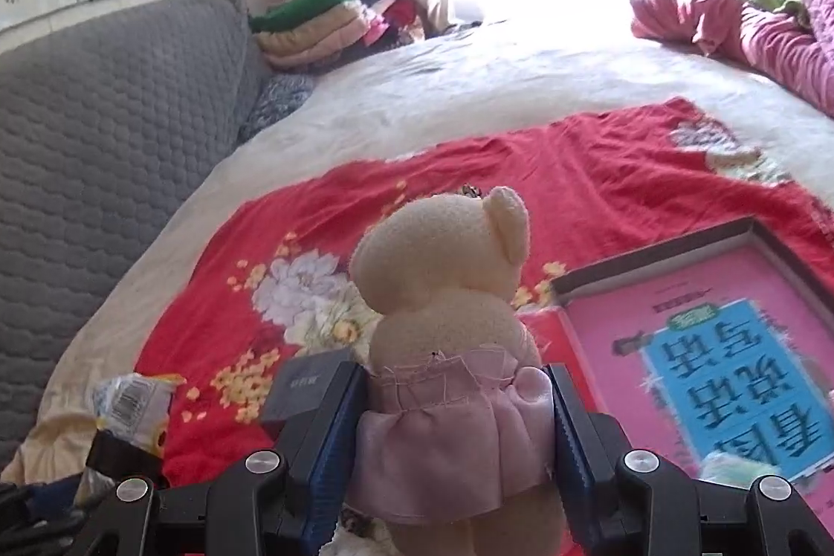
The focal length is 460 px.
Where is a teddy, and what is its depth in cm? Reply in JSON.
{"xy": [456, 428], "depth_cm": 9.1}
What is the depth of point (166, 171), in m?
0.998
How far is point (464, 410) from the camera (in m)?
0.092
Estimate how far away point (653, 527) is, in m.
0.056
